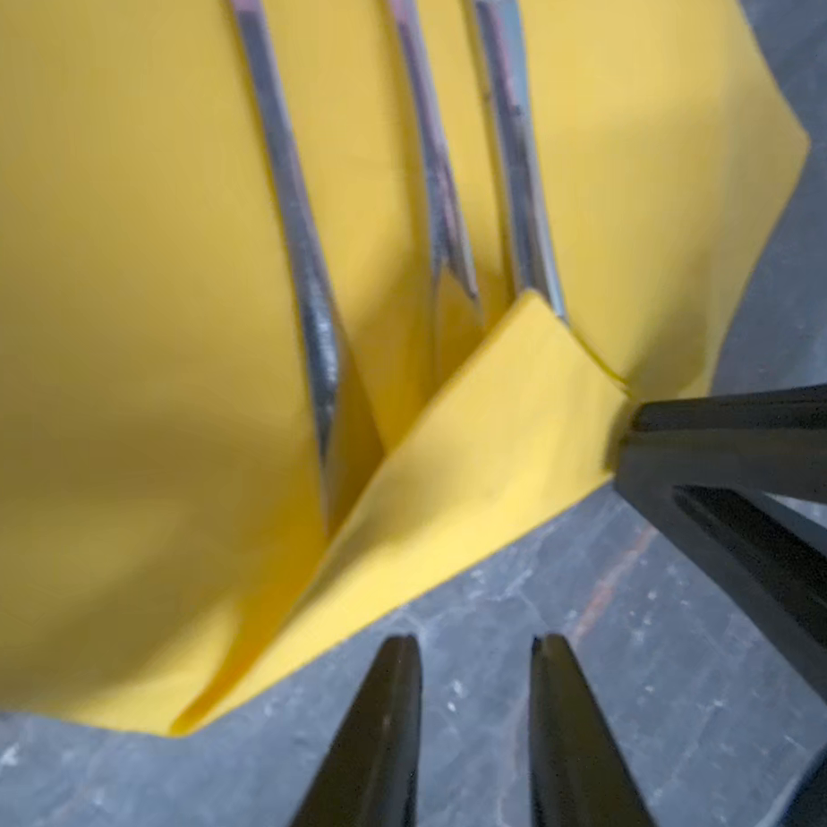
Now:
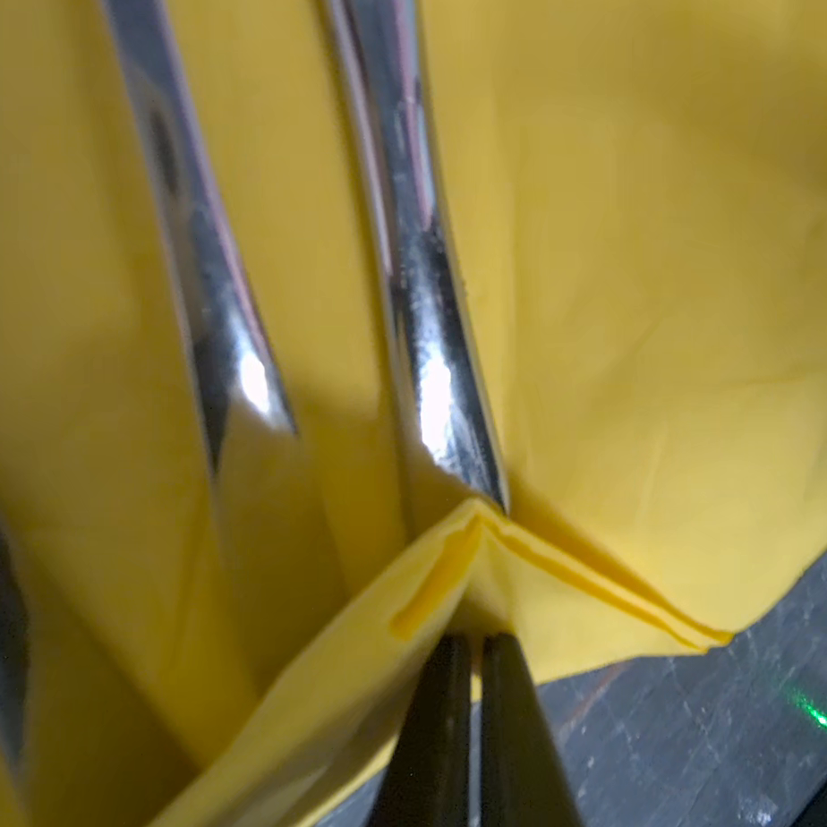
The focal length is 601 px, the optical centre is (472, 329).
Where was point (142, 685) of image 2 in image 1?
[387, 424]
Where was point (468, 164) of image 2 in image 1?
[551, 123]
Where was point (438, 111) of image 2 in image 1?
[534, 93]
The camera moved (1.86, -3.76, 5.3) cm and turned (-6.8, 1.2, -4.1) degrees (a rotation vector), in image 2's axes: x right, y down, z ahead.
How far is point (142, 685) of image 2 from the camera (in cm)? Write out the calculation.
In image 1: (387, 424)
Lens distortion: small, but non-square pixels can throw off triangulation
Estimated depth ~ 7.2 cm
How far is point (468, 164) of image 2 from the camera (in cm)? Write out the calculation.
In image 1: (551, 123)
Lens distortion: small, but non-square pixels can throw off triangulation
Estimated depth ~ 7.4 cm
